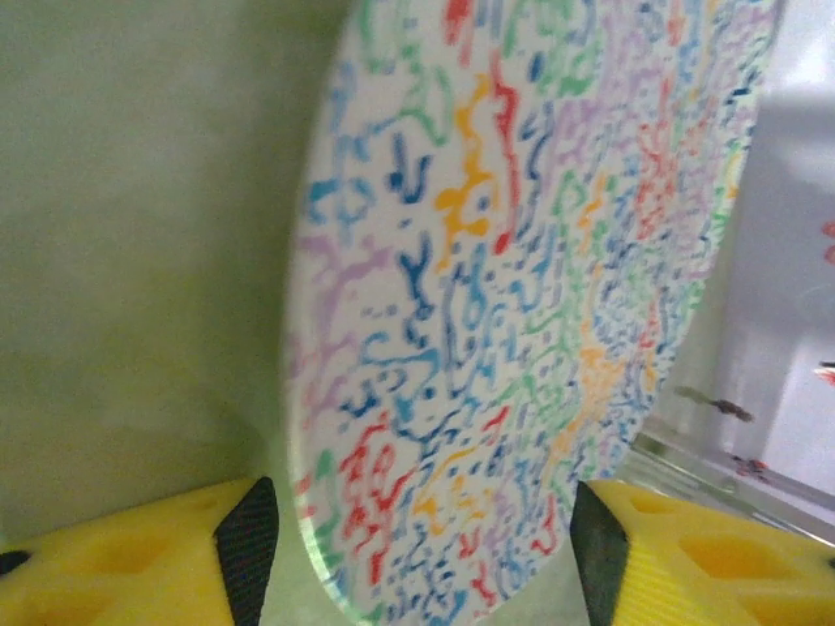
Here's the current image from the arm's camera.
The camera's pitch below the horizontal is 37 deg.
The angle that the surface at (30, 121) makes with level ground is 0 deg.
